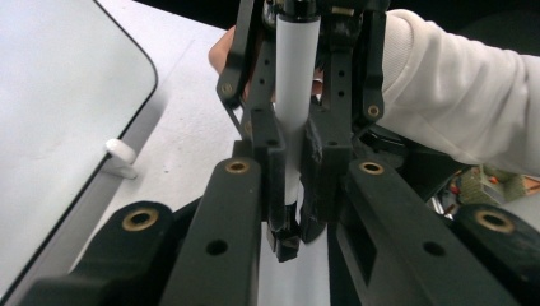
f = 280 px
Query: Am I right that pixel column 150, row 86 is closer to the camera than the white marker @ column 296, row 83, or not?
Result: no
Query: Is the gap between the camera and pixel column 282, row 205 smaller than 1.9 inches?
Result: no
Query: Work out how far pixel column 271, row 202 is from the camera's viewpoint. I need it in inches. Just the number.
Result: 4
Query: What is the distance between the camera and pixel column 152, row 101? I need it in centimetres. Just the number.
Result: 30
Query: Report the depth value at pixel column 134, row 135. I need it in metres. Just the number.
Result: 0.26
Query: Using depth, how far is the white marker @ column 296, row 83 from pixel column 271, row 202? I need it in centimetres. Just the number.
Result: 4
